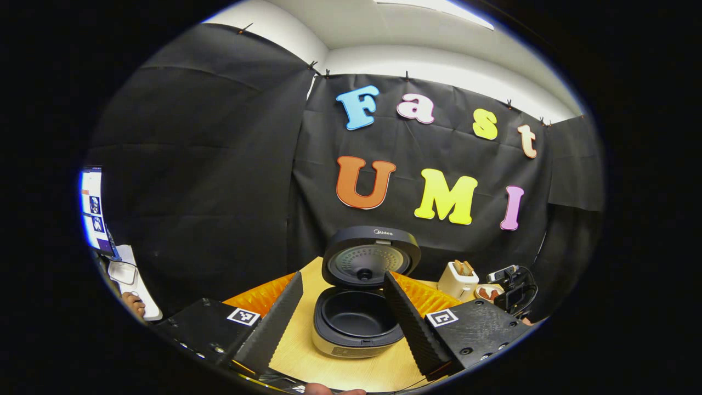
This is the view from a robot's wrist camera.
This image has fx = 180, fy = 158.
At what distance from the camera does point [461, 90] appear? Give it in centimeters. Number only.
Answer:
75.5
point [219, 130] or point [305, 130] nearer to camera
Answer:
point [219, 130]
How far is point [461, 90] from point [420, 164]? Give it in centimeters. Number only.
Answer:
71.1
